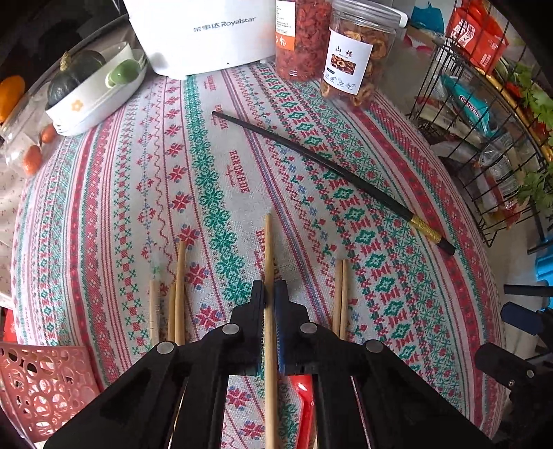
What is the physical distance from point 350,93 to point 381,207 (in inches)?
4.54

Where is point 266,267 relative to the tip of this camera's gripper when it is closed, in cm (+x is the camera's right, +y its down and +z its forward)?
(-0.2, -1.3, 0.1)

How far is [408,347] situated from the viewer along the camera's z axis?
10.9 cm

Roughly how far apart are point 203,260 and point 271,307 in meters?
0.054

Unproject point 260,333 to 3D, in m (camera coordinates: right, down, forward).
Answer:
(-0.004, 0.040, 0.079)

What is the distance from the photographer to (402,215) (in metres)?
0.138

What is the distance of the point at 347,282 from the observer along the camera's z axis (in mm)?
126

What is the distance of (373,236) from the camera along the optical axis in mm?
138

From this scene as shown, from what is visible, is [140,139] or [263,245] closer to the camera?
[263,245]

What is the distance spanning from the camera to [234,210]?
0.147 meters

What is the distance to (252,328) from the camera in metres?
0.081

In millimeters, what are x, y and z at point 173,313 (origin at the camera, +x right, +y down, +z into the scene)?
(-63, 52, 121)

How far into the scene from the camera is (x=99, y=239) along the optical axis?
141 mm

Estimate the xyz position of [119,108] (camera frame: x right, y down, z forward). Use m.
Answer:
(-0.209, -0.172, 0.199)

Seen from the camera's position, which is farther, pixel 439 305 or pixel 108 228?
pixel 108 228

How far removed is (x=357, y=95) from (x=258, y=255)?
0.580 feet

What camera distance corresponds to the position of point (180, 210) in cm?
14.7

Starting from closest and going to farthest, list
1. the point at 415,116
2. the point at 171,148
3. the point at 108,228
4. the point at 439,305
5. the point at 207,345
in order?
the point at 207,345
the point at 439,305
the point at 108,228
the point at 171,148
the point at 415,116

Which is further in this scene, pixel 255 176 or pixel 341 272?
pixel 255 176

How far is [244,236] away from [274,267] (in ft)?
0.094

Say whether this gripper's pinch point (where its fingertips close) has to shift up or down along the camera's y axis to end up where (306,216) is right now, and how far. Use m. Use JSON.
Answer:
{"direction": "up", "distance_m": 0.046}

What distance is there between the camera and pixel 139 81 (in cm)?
19.4

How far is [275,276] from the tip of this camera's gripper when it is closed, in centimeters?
0.8

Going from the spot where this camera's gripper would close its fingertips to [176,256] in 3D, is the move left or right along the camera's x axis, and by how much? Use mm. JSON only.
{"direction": "left", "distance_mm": 65}

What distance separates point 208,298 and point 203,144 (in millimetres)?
128

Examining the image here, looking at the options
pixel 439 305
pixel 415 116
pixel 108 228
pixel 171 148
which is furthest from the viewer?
pixel 415 116

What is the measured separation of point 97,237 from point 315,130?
0.217 meters
